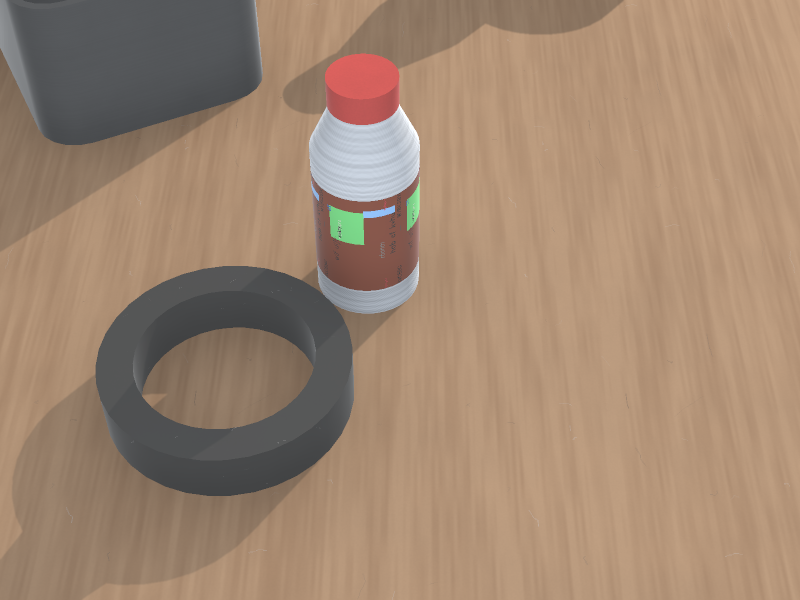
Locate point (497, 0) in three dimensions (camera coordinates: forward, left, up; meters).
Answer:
(0.767, -0.057, 0.174)

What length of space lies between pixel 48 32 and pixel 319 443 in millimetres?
248

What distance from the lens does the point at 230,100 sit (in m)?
0.703

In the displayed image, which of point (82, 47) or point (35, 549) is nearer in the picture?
point (35, 549)

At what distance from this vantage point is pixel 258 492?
0.531 meters

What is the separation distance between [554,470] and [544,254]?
0.125 metres

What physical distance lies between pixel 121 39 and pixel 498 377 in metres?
0.253

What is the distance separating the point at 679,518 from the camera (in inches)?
20.55

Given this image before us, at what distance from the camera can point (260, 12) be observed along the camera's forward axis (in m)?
0.760

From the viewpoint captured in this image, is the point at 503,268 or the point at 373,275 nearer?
the point at 373,275

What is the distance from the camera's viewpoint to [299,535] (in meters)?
0.517

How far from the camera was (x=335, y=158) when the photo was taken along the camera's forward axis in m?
0.539

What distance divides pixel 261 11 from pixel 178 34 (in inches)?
4.35

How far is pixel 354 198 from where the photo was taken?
54.7 cm

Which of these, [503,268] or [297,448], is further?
[503,268]

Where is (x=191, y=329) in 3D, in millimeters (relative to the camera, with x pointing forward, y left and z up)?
(585, 93, -13)

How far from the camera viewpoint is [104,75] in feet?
2.155
